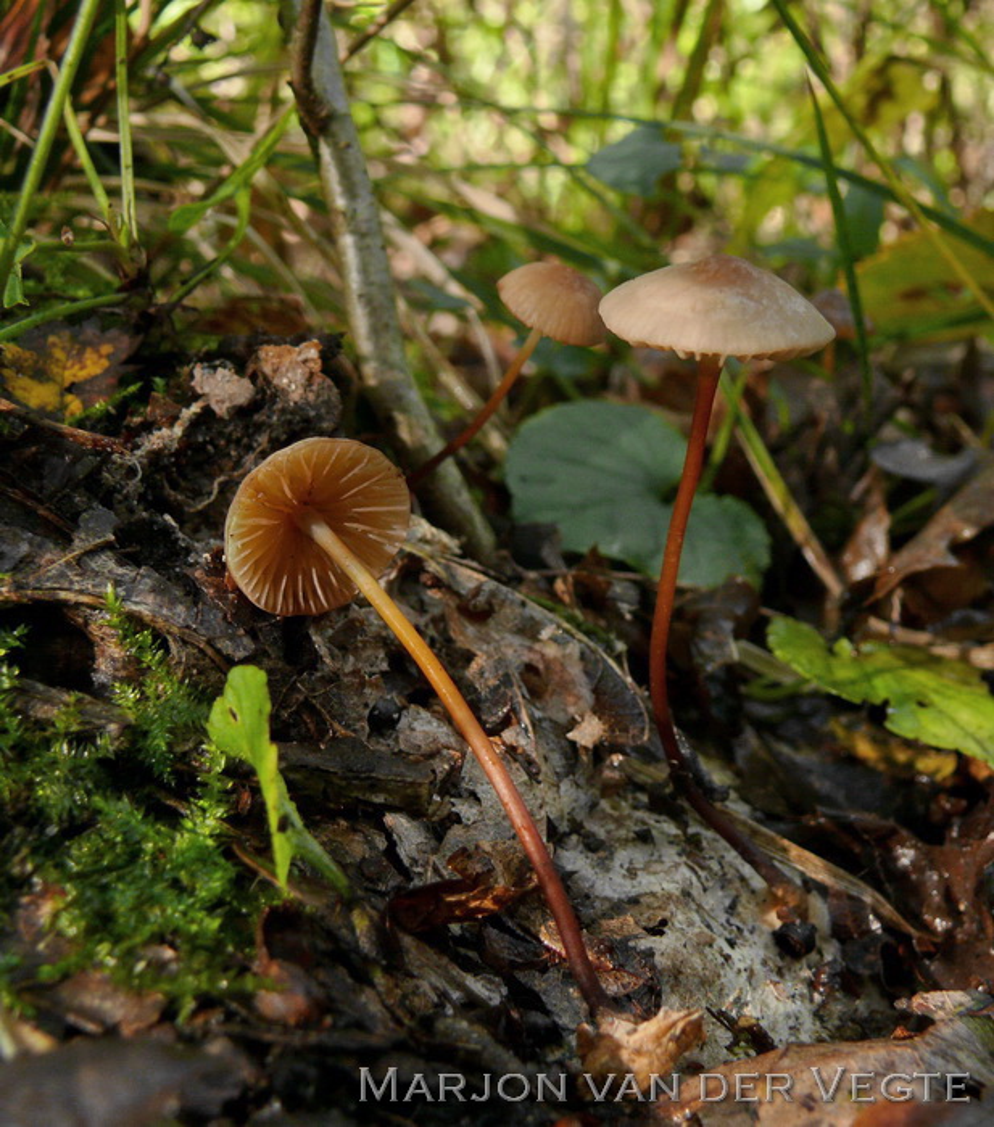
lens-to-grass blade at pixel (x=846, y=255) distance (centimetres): 21
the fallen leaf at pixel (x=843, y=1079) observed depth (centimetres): 14
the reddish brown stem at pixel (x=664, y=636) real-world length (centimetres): 8
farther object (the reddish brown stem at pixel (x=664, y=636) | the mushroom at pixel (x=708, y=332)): reddish brown stem
